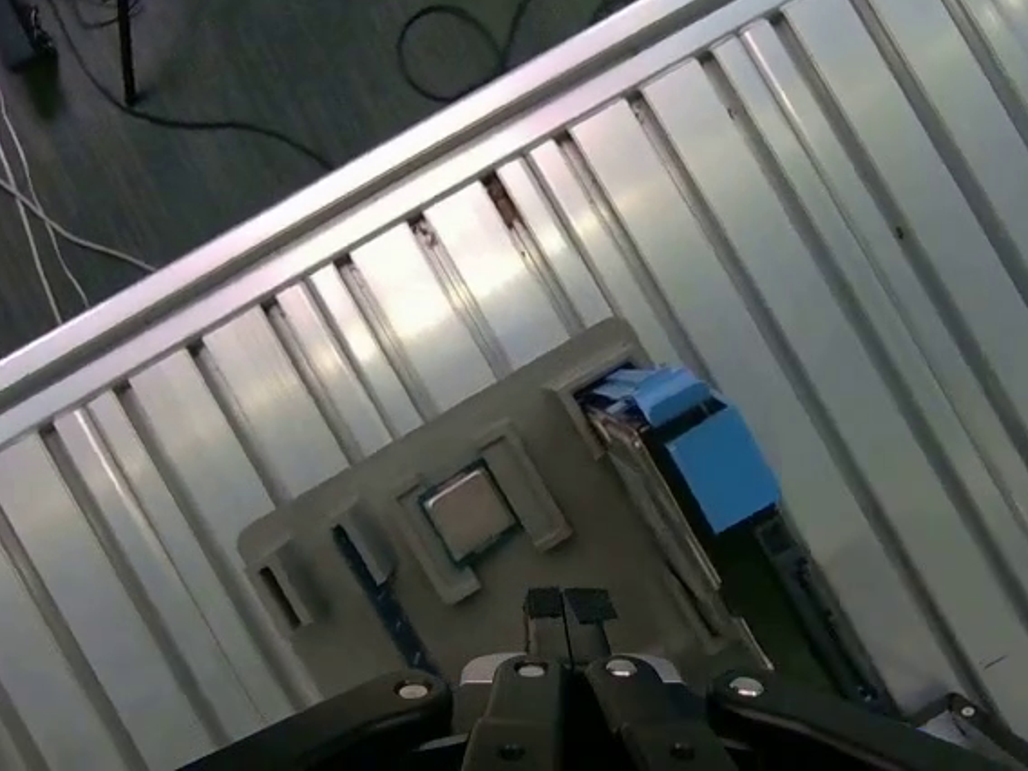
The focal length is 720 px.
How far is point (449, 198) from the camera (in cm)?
34.1
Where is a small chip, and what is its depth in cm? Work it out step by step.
Pixel: (467, 513)
Opposite edges: (451, 482), (488, 546)
Apparent span = √((488 − 451)² + (546 − 482)²) = 74 px
True span ≈ 3.3 cm
Distance = focal length × true span / apparent span = 720 × 3.3 / 74 = 32.1 cm
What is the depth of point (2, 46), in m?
1.118
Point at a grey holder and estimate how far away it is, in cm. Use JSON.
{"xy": [560, 379], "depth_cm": 32.2}
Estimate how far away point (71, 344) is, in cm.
33.4
